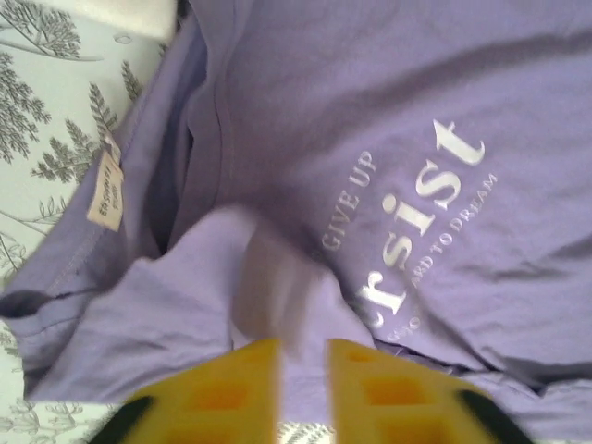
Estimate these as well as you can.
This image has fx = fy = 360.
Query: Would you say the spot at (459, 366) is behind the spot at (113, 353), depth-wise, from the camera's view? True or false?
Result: True
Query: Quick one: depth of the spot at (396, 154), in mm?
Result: About 210mm
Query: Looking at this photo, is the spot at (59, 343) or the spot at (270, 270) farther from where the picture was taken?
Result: The spot at (59, 343)
